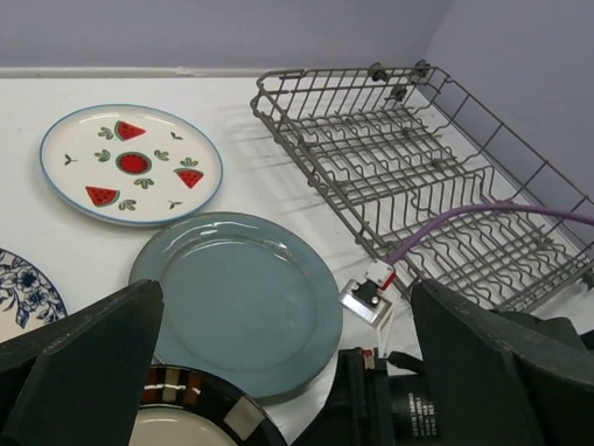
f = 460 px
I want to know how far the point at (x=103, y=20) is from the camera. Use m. 0.636
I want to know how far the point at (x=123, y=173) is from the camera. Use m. 0.540
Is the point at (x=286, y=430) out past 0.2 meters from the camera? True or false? True.
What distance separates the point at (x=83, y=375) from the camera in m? 0.097
